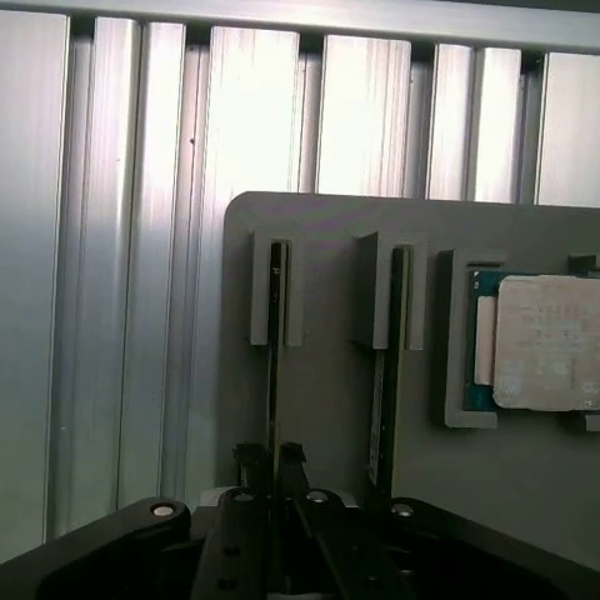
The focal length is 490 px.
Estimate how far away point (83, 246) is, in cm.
17.2
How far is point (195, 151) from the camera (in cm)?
17.3
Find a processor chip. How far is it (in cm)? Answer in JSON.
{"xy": [554, 365], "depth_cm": 15.6}
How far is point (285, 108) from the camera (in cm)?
17.2
